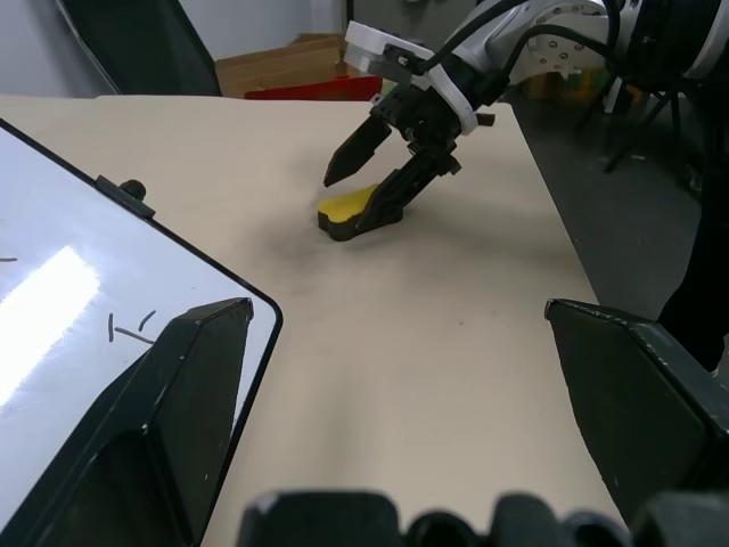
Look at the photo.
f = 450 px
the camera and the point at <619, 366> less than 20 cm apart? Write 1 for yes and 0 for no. 1
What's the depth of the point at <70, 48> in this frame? Roughly 99.7 cm
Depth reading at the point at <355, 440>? Roughly 23.6 cm
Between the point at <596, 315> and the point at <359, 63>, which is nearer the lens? The point at <596, 315>
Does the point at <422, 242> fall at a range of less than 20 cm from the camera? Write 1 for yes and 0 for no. 0
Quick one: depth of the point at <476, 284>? Roughly 33.4 cm
